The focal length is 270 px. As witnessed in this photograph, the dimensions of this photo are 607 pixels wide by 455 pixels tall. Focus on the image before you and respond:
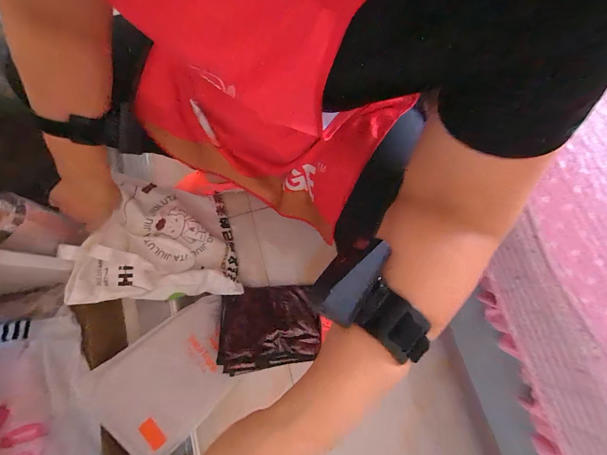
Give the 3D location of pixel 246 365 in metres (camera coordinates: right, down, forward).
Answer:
(-0.127, 0.303, 0.588)

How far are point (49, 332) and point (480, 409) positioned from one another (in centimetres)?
88.8

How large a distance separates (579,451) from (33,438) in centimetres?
72.2

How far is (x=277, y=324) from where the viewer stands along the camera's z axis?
25.66 inches

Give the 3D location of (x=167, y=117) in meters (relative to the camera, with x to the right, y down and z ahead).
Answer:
(-0.228, -0.184, 0.448)

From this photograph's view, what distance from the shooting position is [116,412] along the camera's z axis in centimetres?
48.3

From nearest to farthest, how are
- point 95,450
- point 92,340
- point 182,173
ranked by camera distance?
point 95,450 → point 92,340 → point 182,173

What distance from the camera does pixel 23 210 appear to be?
0.422 metres

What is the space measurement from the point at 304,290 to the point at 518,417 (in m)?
0.459

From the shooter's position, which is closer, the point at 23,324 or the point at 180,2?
the point at 180,2

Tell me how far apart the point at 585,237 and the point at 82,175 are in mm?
677

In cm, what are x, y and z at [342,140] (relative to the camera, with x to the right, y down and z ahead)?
(5.2, -11.7, 36.3)

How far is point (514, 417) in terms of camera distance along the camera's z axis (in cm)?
42.8

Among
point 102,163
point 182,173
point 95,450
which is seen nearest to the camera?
point 102,163

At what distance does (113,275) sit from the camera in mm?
522

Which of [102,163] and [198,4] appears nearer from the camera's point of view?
[198,4]

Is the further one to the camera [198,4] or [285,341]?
[285,341]

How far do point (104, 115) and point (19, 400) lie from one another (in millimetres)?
434

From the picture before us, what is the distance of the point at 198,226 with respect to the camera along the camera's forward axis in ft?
2.137

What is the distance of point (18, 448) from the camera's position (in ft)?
1.165

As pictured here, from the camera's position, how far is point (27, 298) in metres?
0.495

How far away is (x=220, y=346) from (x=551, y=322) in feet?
1.889

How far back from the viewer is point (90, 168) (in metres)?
0.386
